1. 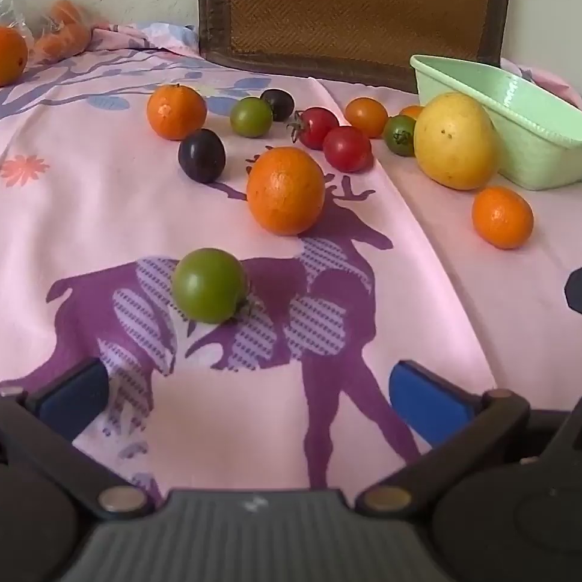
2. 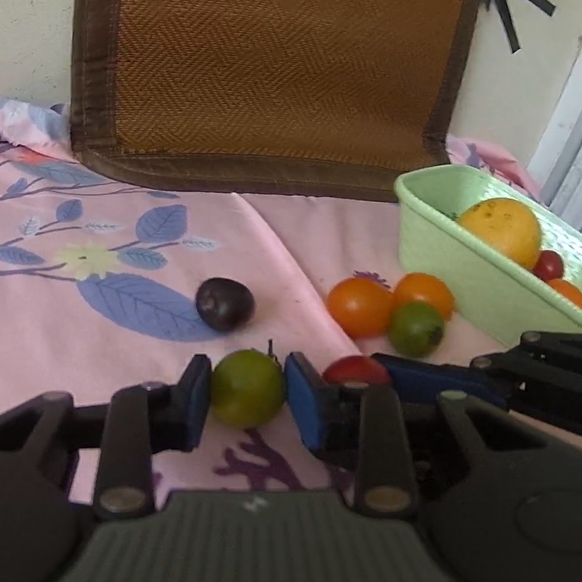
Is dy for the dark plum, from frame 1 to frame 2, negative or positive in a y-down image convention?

Positive

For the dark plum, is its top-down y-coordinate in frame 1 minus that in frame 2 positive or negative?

Negative

